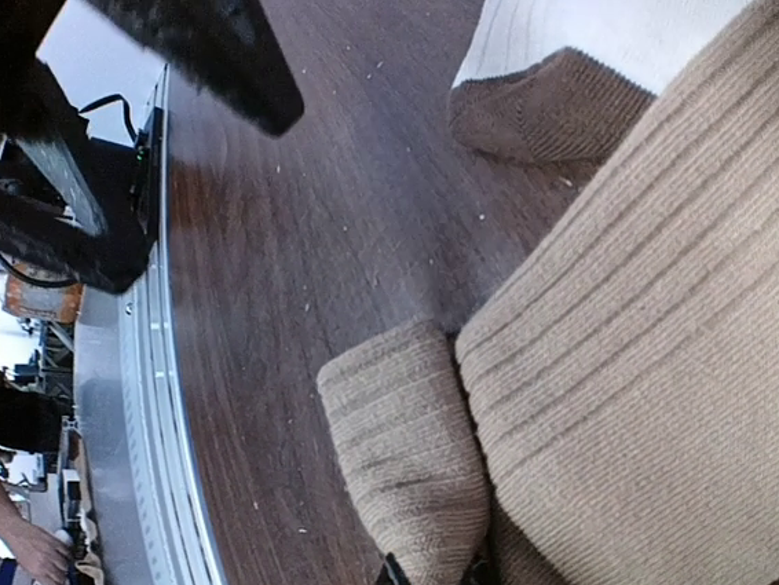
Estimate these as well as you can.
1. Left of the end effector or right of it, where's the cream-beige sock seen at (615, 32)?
right
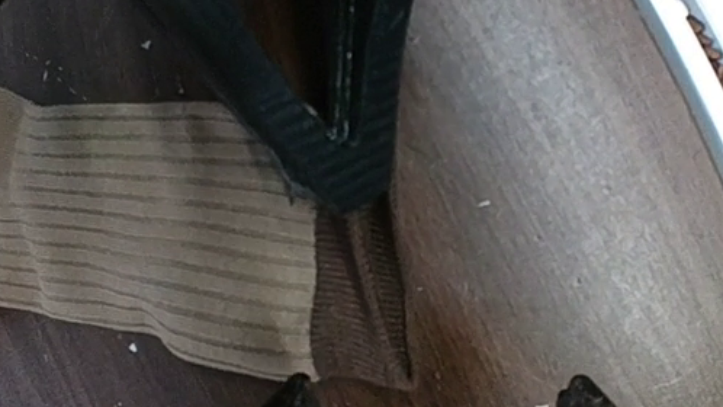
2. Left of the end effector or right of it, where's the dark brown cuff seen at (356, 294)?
left
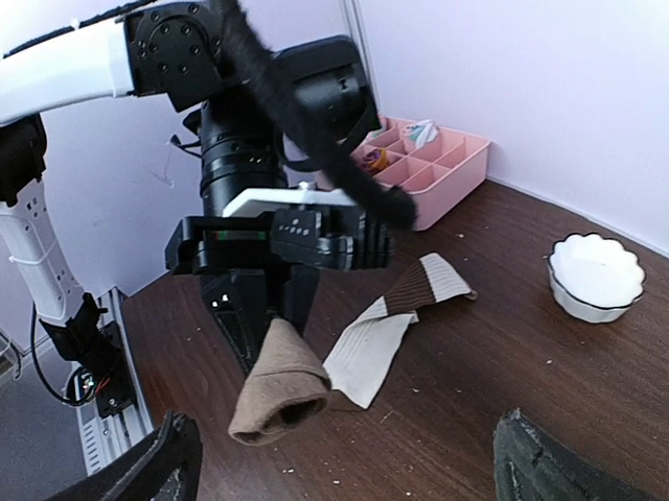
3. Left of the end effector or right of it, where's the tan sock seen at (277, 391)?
left
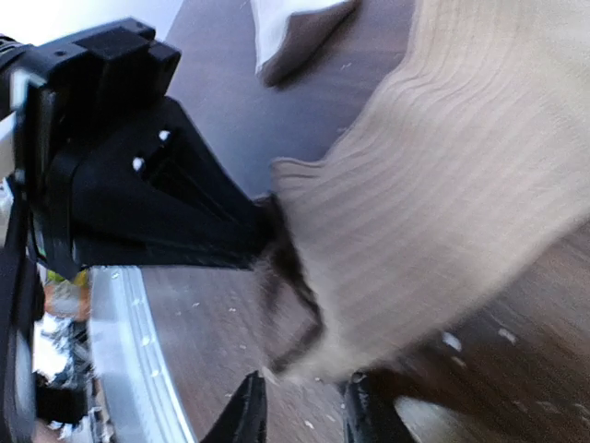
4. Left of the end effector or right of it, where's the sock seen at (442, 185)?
right
